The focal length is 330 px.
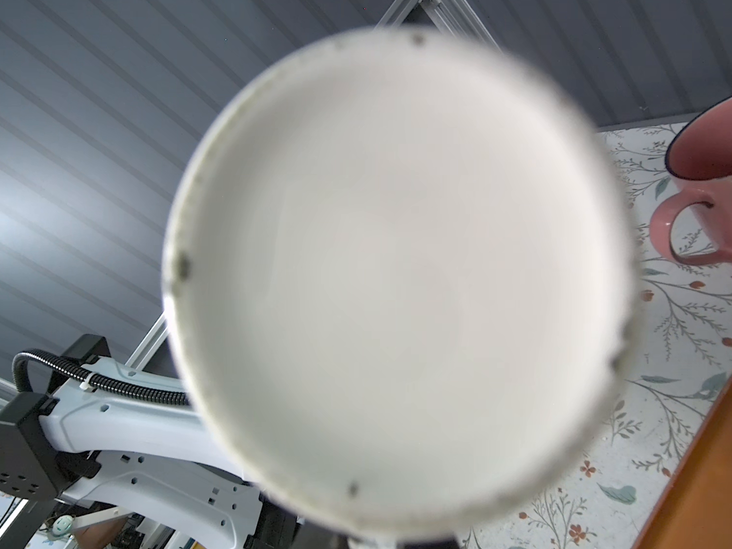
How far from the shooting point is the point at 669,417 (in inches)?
10.47

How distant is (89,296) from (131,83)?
1.163 ft

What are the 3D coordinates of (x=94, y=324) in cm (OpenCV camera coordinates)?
(-50.0, 8.7, 62.8)

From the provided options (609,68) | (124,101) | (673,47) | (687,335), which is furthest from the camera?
(124,101)

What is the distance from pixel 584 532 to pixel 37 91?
86.9 centimetres

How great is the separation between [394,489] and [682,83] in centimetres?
61.9

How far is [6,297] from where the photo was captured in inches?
23.21

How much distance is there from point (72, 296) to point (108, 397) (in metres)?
0.44

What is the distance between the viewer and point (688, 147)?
10.80 inches

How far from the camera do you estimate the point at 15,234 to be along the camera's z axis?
567mm

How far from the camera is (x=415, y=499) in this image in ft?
0.20

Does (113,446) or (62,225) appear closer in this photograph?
(113,446)

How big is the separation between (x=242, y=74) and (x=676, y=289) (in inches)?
26.34

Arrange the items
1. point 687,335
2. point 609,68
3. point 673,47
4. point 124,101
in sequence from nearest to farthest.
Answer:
point 687,335, point 673,47, point 609,68, point 124,101

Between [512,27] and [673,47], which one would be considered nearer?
[673,47]

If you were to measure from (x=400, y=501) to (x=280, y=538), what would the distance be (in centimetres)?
45.5

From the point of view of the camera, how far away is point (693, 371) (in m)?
0.27

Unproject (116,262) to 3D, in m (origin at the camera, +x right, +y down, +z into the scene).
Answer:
(-0.446, -0.021, 0.607)

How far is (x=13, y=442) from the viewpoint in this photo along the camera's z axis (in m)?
0.28

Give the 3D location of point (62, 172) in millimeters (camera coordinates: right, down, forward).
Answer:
(-497, -156, 556)

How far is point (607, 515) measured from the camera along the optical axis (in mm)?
264

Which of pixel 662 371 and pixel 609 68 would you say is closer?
pixel 662 371

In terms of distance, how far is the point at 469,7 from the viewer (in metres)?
0.58
